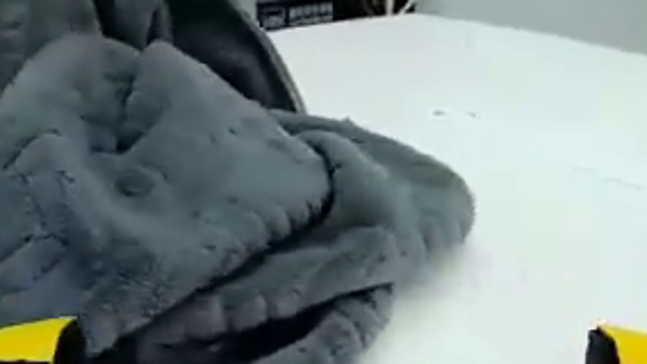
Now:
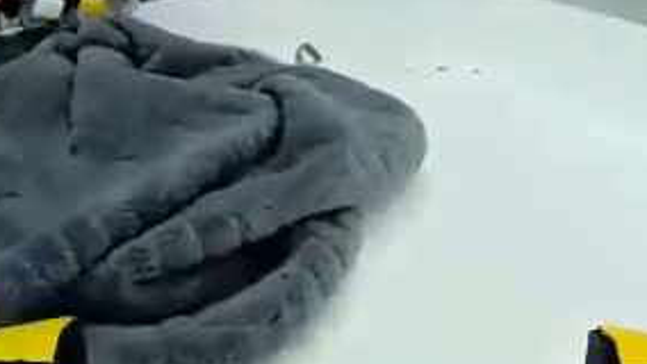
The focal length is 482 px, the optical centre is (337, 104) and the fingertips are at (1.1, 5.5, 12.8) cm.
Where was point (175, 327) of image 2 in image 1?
out of view
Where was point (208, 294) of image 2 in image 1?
[223, 359]
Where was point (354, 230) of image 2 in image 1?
[381, 308]
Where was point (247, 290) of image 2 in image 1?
[264, 359]
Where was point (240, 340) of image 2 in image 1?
out of view
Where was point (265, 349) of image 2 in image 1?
out of view
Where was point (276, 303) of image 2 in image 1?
out of view
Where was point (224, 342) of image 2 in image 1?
out of view
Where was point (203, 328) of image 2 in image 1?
out of view
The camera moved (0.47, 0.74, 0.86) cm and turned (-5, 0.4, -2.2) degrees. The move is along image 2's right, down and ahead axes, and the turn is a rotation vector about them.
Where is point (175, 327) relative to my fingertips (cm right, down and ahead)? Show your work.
Match in image 1: out of view, so can't triangulate
Estimated depth ≈ 14.9 cm
Right of the camera ≈ -5.7 cm
Down from the camera ≈ 7.8 cm
Offset = (right, down, depth) − fingertips = (-5.7, 7.8, 14.9) − (1.1, 5.5, 12.8) = (-6.8, 2.3, 2.1) cm
Between the fingers? no
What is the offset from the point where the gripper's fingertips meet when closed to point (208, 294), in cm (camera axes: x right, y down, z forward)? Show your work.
Match in image 1: (223, 359)
Lens distortion: too large to triangulate
Estimated depth ≈ 16.7 cm
Right of the camera ≈ -4.9 cm
Down from the camera ≈ 7.2 cm
Offset = (right, down, depth) − fingertips = (-4.9, 7.2, 16.7) − (1.1, 5.5, 12.8) = (-6.0, 1.7, 3.9) cm
Between the fingers? no
